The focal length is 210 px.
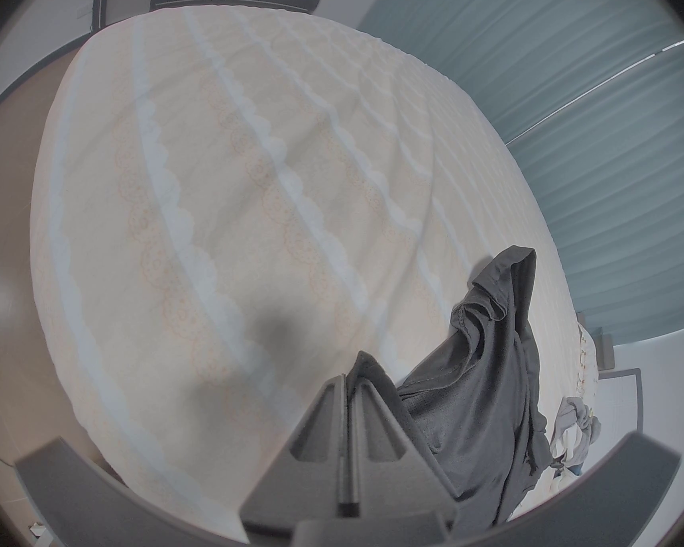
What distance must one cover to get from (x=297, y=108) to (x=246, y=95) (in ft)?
0.15

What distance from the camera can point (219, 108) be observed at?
0.384 ft

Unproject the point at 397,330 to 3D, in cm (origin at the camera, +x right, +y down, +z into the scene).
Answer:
(3.9, 4.0, 14.2)

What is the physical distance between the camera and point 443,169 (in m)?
0.24

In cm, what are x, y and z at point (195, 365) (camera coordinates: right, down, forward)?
(-7.2, 4.5, 8.3)

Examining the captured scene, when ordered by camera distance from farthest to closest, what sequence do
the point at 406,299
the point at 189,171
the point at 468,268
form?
1. the point at 468,268
2. the point at 406,299
3. the point at 189,171

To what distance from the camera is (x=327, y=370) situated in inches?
4.45

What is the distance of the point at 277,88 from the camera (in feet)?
0.48

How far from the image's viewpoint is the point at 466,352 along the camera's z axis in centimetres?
15.4

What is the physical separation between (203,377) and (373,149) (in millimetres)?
218

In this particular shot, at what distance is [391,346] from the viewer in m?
0.14

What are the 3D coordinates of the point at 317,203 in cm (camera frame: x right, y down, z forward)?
(-1.7, -4.8, 13.8)

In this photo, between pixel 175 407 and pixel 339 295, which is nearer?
pixel 175 407

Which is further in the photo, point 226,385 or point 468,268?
point 468,268

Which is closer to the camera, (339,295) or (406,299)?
(339,295)

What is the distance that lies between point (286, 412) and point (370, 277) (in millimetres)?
98

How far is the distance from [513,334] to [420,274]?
0.15 metres

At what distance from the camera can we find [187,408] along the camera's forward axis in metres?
0.07

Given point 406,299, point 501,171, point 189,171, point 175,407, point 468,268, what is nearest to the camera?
point 175,407

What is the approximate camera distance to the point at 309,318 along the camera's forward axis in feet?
0.38

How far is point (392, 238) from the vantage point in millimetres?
161

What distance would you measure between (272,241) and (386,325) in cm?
9.2

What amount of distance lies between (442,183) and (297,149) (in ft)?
0.60
